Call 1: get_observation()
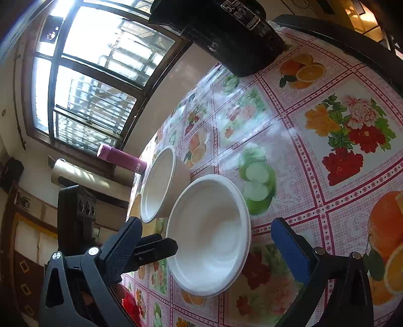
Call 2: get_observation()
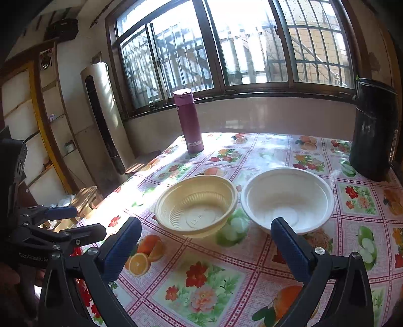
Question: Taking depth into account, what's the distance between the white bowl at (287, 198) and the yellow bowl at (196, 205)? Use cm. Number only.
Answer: 18.1

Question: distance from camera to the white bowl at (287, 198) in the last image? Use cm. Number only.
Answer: 25.8

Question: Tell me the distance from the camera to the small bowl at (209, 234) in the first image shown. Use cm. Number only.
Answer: 19.9

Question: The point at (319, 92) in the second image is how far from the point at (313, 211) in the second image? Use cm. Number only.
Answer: 115.8

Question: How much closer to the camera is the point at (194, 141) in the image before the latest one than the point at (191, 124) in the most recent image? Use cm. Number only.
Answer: 16.5

